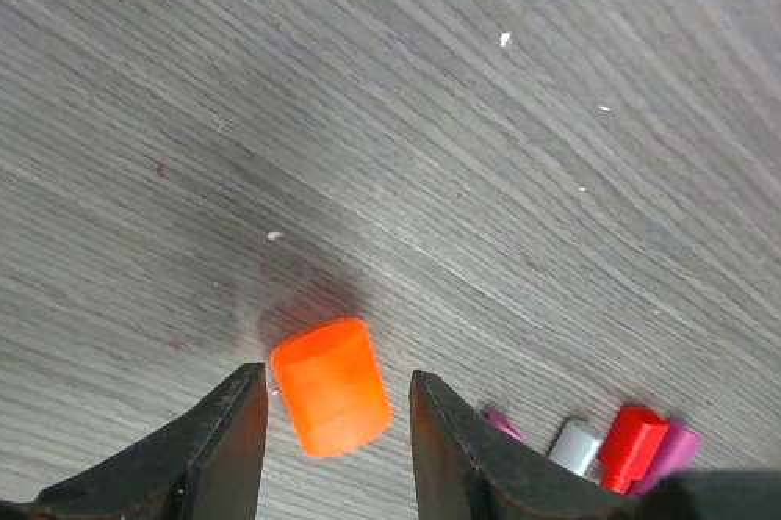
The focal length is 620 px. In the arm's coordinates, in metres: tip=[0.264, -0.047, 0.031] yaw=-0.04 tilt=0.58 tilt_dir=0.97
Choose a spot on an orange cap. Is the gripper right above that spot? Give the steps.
Orange cap: at (329, 376)
Where the gripper would land: (328, 368)
Gap right in the picture ~ 0.000 m
Gap up in the picture ~ -0.002 m
Picture right, in the arm's axes = (cos(yaw), sin(yaw)) = (cos(-0.04), sin(-0.04)) = (0.999, -0.040)
Picture up, in the arm's axes = (-sin(yaw), cos(yaw)) = (0.040, 0.999)
Move = gap right * picture right + gap up * picture up = 0.000 * (0.999, -0.040) + (-0.002) * (0.040, 0.999) = (0.000, -0.002) m
New position = tip + move = (0.264, -0.047) + (0.000, -0.002) = (0.264, -0.049) m
Distance to move = sqrt(0.000**2 + (-0.002)**2) = 0.002 m
Lined up (within 0.02 m)? 0.002 < 0.02, so yes
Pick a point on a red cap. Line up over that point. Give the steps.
Red cap: at (637, 431)
Where the gripper would land: (328, 368)
Gap right in the picture ~ 0.113 m
Gap up in the picture ~ -0.045 m
Picture right, in the arm's axes = (cos(yaw), sin(yaw)) = (cos(-0.04), sin(-0.04)) = (0.999, -0.040)
Picture up, in the arm's axes = (-sin(yaw), cos(yaw)) = (0.040, 0.999)
Move = gap right * picture right + gap up * picture up = 0.113 * (0.999, -0.040) + (-0.045) * (0.040, 0.999) = (0.111, -0.049) m
New position = tip + move = (0.264, -0.047) + (0.111, -0.049) = (0.375, -0.096) m
Distance to move = sqrt(0.111**2 + (-0.049)**2) = 0.121 m
Lined up before moving (within 0.02 m)? 0.121 >= 0.02, so no
